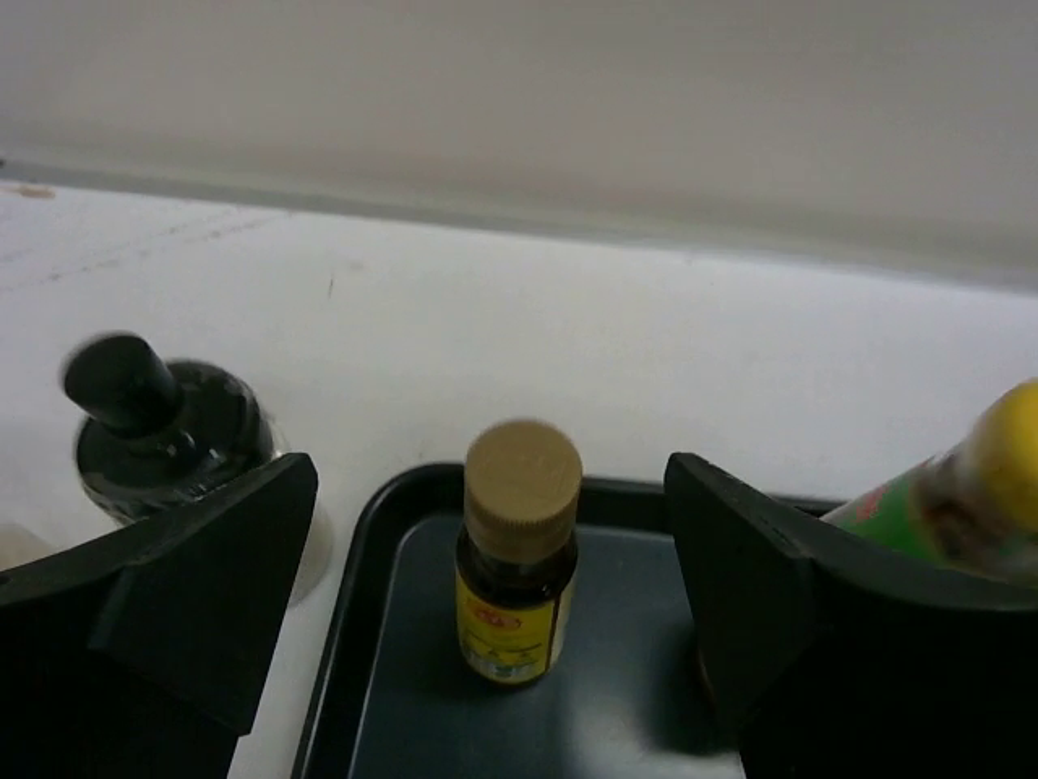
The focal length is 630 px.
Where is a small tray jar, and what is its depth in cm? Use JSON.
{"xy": [516, 542], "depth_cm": 15.2}
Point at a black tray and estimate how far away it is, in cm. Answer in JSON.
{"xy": [398, 706], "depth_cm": 25.7}
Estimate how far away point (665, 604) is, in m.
0.282
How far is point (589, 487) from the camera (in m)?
0.289
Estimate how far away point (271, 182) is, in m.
0.450
